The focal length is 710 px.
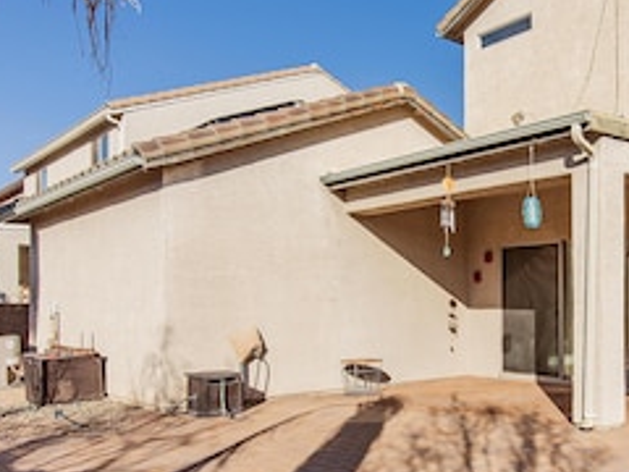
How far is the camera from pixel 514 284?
1156 centimetres

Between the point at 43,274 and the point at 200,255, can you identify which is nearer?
the point at 200,255

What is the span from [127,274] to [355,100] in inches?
166

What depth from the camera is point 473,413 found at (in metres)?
8.47

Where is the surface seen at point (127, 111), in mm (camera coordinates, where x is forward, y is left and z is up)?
(15915, 3589, 2455)

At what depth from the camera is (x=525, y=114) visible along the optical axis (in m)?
12.3

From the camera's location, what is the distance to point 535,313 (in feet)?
36.6

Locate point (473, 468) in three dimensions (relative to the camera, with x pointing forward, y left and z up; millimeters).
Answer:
(5862, -1376, -2010)

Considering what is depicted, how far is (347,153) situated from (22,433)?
5.81 meters

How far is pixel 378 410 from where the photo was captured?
9.00 meters

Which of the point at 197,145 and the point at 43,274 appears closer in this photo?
the point at 197,145

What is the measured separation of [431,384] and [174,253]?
448 centimetres

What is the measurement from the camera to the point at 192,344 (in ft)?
32.3

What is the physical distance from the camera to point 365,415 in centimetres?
864

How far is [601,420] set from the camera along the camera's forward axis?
7.03 m

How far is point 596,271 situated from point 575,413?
1563 millimetres

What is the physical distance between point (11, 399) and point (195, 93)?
7555 millimetres

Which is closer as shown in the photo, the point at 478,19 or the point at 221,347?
the point at 221,347

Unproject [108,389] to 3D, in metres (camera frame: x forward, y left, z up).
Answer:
(11.44, 2.95, -2.36)

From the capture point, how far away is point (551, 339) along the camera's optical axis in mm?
10880

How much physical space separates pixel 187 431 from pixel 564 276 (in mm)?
6049
